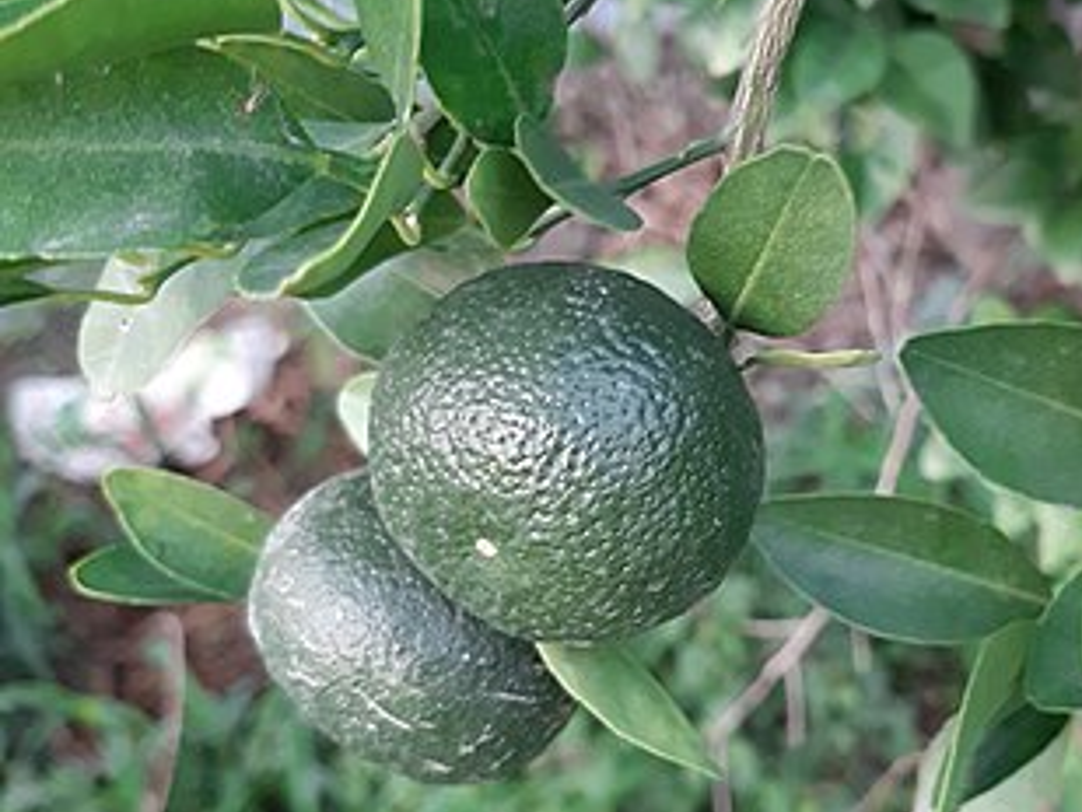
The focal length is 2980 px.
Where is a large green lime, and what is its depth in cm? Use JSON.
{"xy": [565, 453], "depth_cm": 41.5}
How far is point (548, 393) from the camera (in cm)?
41.2
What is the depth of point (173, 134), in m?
0.39
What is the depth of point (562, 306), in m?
0.41
